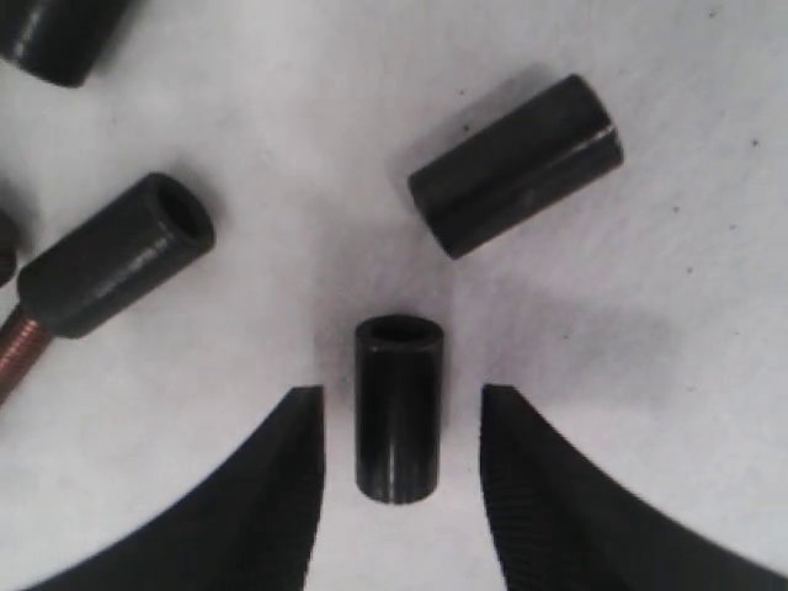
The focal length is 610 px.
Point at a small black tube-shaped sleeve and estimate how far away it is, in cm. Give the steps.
Position in the image: (400, 425)
Edge pixels: (399, 314), (399, 504)
Apparent size = 504 - 314 = 190 px
True size ≈ 3.9 cm
Distance from the camera = focal length · true size / apparent size = 610 · 3.9 / 190 = 12.5 cm
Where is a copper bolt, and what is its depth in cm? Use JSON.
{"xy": [15, 357], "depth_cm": 12.5}
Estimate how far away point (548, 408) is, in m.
0.132
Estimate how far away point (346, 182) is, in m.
0.122
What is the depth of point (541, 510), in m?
0.079
